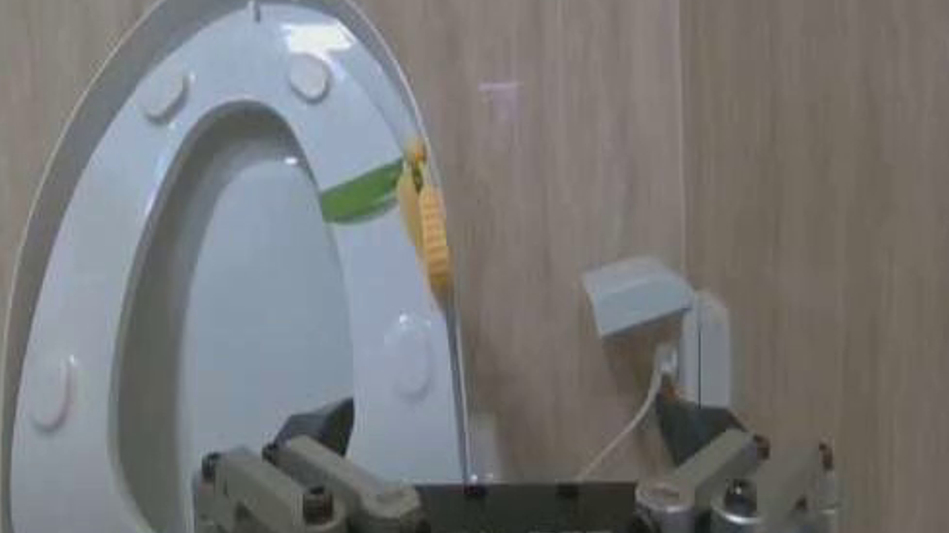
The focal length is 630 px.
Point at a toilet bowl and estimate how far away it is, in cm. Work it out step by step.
Pixel: (226, 278)
Opposite edges: (10, 314), (456, 334)
Span in the image = √((456 − 10)² + (334 − 314)²) = 446 px
Physical span ≈ 37.9 cm
Distance from the camera = focal length × physical span / span in the image = 630 × 37.9 / 446 = 53.5 cm
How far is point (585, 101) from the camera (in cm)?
84.0
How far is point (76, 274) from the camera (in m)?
0.534
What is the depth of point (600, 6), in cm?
83.2
